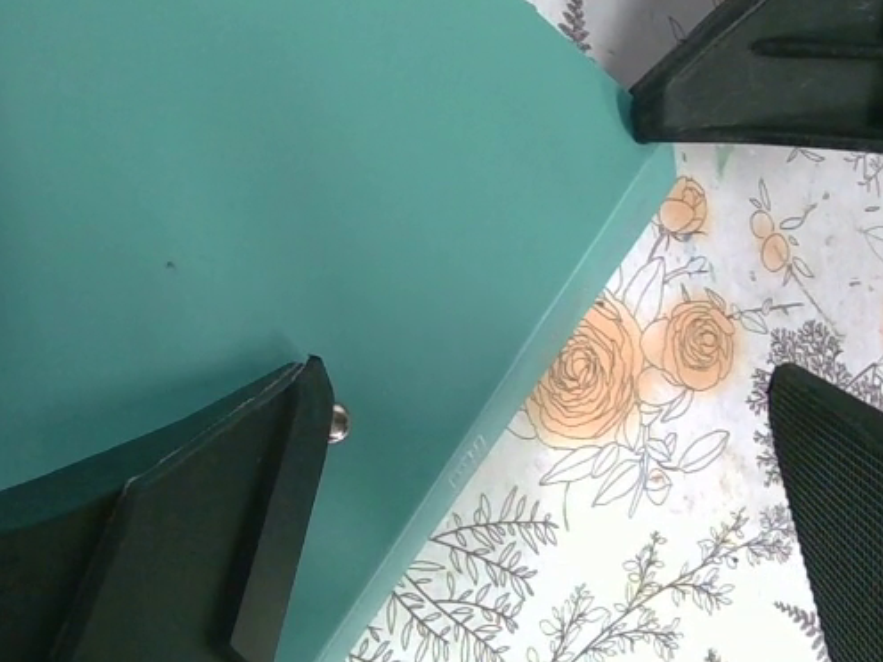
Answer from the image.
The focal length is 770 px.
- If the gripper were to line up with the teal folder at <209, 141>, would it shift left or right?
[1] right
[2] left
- 2
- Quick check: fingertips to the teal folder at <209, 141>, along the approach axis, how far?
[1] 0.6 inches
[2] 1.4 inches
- 2
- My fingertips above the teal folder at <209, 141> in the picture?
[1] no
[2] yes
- 1
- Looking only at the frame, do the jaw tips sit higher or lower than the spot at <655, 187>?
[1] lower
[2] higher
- 1
